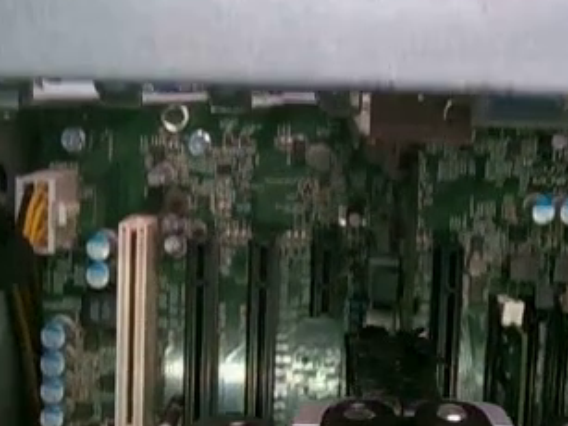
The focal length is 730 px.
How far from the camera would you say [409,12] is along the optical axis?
89 millimetres

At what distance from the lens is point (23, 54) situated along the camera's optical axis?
0.09m

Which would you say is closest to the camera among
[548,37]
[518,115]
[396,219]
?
[548,37]

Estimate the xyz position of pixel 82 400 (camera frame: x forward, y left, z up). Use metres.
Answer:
(0.260, 0.067, -0.062)

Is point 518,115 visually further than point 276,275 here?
No

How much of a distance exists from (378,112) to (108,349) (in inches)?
6.31

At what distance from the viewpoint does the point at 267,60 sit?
91 mm

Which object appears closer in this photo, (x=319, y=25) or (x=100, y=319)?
(x=319, y=25)

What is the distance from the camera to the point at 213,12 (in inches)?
3.57

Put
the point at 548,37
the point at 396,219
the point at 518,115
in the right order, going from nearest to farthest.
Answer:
the point at 548,37
the point at 518,115
the point at 396,219

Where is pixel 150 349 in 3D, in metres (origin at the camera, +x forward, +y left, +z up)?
(0.251, 0.043, -0.044)

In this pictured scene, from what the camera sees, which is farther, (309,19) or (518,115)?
(518,115)

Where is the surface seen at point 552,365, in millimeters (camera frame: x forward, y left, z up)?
(245, -91, -52)

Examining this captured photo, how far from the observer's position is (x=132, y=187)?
0.817ft

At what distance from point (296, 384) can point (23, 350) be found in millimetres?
91

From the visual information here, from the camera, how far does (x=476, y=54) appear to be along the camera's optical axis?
8.9 cm

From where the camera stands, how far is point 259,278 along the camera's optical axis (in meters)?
0.25

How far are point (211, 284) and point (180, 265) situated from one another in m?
0.01

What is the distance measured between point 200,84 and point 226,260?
0.525 ft

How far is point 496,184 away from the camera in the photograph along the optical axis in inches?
9.43

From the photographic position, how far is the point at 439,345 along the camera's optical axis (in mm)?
247

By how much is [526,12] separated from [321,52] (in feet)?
0.09
